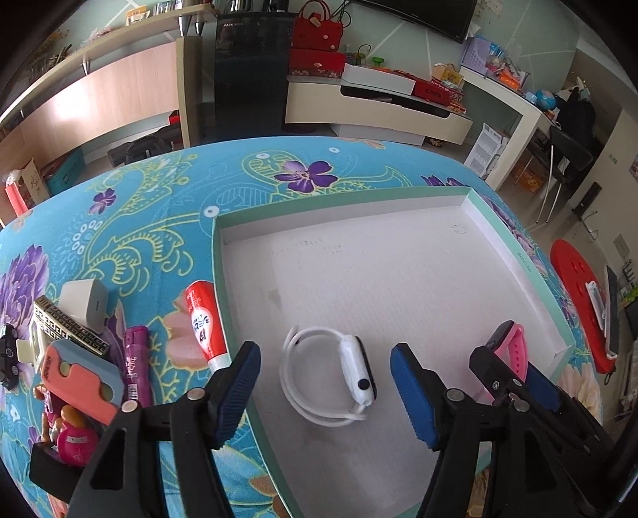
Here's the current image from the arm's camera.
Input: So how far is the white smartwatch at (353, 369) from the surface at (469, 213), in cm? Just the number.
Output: 25.7
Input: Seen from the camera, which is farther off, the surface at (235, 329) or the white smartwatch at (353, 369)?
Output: surface at (235, 329)
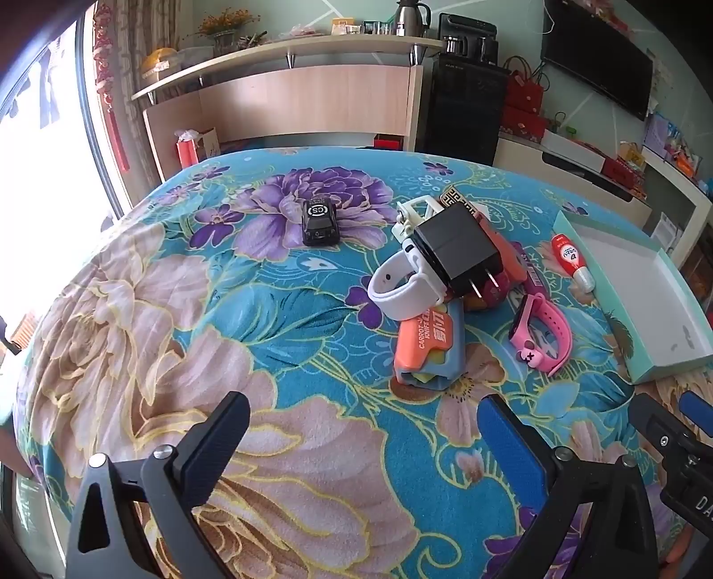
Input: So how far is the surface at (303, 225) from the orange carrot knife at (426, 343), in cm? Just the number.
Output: 15.7
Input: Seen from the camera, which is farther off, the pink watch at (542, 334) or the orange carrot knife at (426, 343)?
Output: pink watch
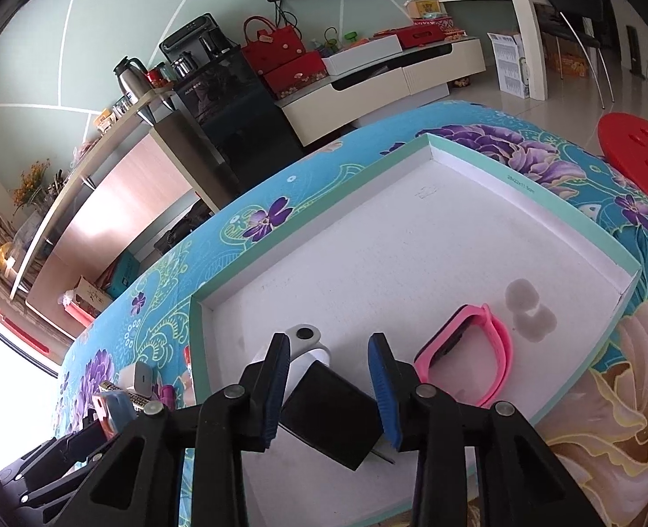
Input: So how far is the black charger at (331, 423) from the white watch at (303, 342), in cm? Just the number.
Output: 4.7
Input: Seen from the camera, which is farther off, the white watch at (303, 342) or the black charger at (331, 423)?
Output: white watch
